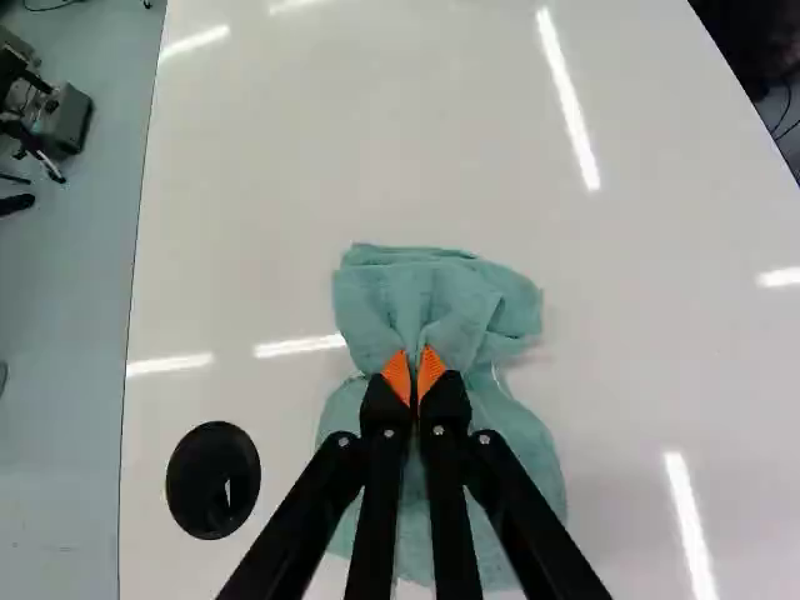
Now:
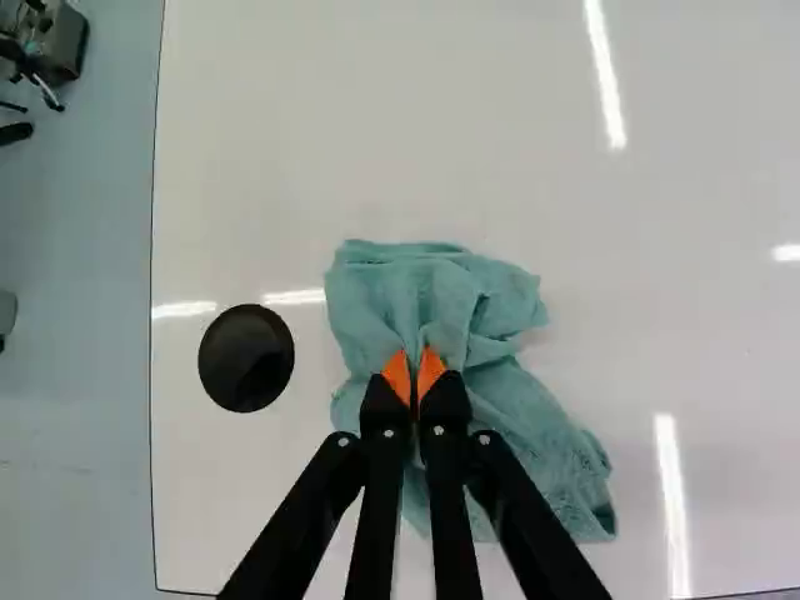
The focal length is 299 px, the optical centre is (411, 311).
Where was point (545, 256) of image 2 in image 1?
[500, 372]
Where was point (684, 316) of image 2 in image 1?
[636, 433]
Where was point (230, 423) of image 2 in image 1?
[196, 552]
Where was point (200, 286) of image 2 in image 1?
[171, 405]
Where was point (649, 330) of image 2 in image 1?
[604, 448]
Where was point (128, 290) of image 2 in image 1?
[116, 355]
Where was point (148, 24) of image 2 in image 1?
[149, 104]
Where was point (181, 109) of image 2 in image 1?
[162, 230]
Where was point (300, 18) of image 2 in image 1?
[272, 148]
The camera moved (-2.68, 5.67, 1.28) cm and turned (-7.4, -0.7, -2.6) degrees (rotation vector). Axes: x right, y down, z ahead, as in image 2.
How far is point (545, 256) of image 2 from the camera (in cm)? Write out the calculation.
Same point in image 1: (500, 372)
Lens distortion: small
Without the rotation = (500, 372) rotated by (7.4, 0.7, 2.6) degrees = (500, 337)
Shift in y = 337 - 256 = 81 px
Pixels from centre = 337 - 311 = 26 px
Depth = (focal length * move down - pixels from centre * move ahead) / shift = (299 * 5.67 - 26 * 1.28) / 81 = (1695.33 - 33.28) / 81 = 1662.05 / 81 = 20.5 cm
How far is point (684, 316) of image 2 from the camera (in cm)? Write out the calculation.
Same point in image 1: (636, 433)
Lens distortion: small
Without the rotation = (636, 433) rotated by (7.4, 0.7, 2.6) degrees = (627, 400)
Shift in y = 400 - 316 = 84 px
Pixels from centre = 400 - 311 = 89 px
Depth = (focal length * move down - pixels from centre * move ahead) / shift = (299 * 5.67 - 89 * 1.28) / 84 = (1695.33 - 113.92) / 84 = 1581.41 / 84 = 18.8 cm
